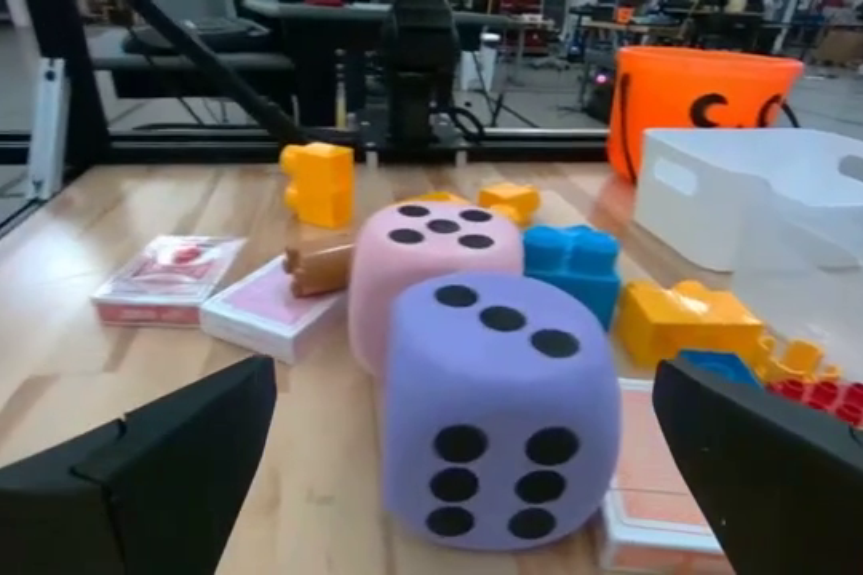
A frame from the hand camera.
If objects were handed over in order from the top of the image to the bottom, which of the pink die at (424, 240) or the purple die at (502, 414) would be handed over last?
Answer: The purple die
If the two objects were slid sideways until they lined up along the camera's line of sight, which would block the other from view, the purple die at (502, 414) or the pink die at (424, 240)?
Answer: The purple die
Using a heat-style depth colormap where near is light and far is dark, would the purple die at (502, 414) or the pink die at (424, 240) be the darker patch? Answer the purple die at (502, 414) or the pink die at (424, 240).
Answer: The pink die
